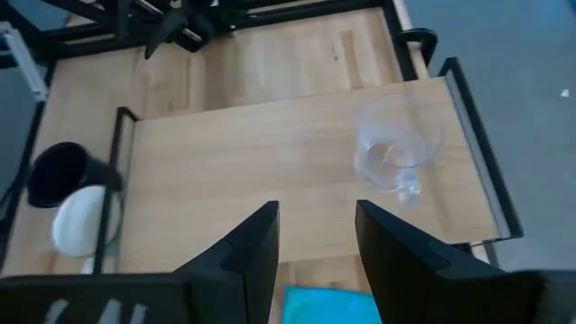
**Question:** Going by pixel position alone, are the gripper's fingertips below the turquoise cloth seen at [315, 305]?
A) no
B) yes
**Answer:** A)

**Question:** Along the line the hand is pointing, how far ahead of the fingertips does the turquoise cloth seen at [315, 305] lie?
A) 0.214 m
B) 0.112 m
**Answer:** A)

